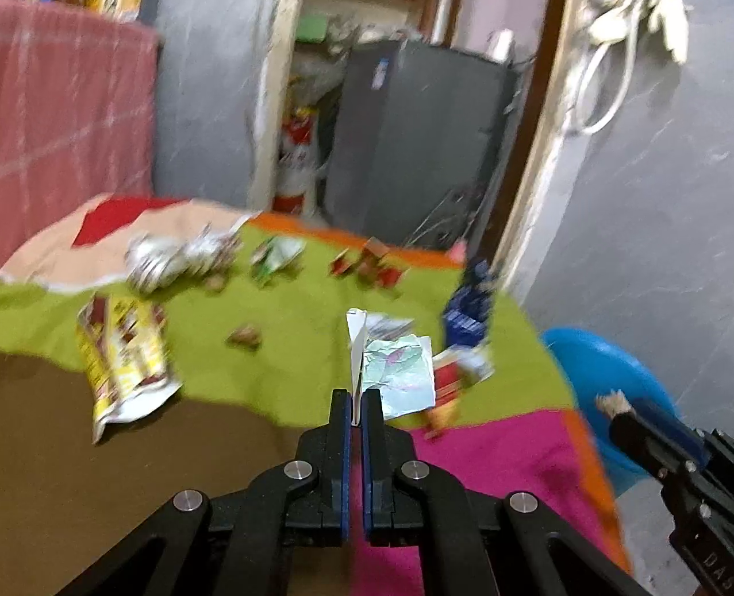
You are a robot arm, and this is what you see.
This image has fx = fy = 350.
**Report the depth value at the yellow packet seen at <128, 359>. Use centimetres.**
14.4 cm from the camera.

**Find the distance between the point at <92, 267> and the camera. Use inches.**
Somewhere near 7.7 in.

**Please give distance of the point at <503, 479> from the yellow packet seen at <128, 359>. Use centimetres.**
About 21.5 cm, straight-line.

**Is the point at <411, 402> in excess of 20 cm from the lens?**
no

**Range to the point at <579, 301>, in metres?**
Looks like 0.867 m.

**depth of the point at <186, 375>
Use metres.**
I'd say 0.168 m.

